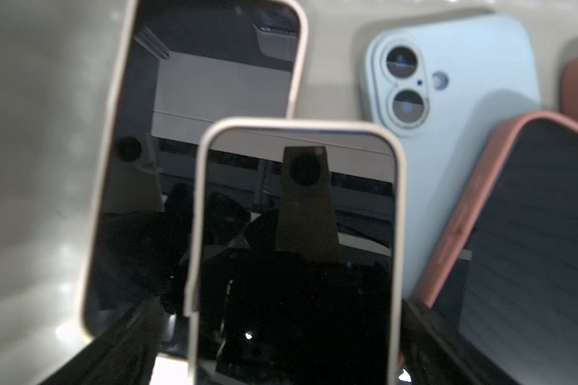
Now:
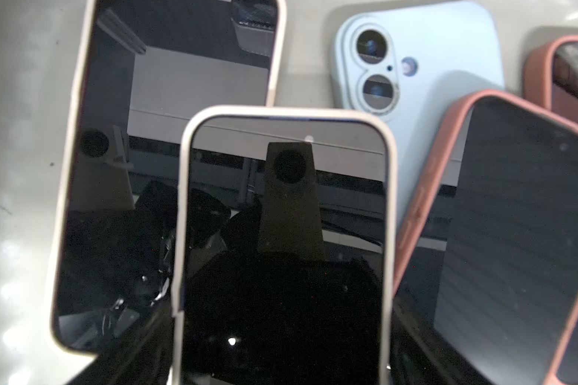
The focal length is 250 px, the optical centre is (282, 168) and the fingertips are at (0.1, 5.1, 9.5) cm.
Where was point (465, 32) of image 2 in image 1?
[498, 47]
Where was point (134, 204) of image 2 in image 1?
[164, 206]
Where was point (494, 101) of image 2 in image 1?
[545, 123]
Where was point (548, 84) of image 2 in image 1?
out of view
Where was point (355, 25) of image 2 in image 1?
[385, 42]
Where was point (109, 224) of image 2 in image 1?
[141, 225]
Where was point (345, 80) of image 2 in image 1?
[374, 94]
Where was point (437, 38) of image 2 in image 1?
[469, 52]
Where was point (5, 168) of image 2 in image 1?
[61, 177]
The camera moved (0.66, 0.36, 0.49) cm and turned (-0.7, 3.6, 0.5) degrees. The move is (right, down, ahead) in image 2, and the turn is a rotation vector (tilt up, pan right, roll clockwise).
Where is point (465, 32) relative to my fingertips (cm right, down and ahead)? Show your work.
In image 1: (498, 47)
Lens distortion: small, but non-square pixels can throw off triangulation
Depth by eye: about 11.0 cm
Right of the camera: about 8.1 cm
Down from the camera: about -5.6 cm
Offset = (right, down, depth) - fingertips = (8.1, -5.6, 11.0) - (0.1, 5.1, 9.5) = (8.0, -10.7, 1.5) cm
Is that point where the fingertips would close? no
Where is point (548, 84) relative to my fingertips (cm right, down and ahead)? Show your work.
In image 1: out of view, so can't triangulate
Depth by eye: about 11.2 cm
Right of the camera: about 11.9 cm
Down from the camera: about -3.5 cm
Offset = (right, down, depth) - fingertips = (11.9, -3.5, 11.2) - (0.1, 5.1, 9.5) = (11.8, -8.6, 1.7) cm
Is that point where the fingertips would close? no
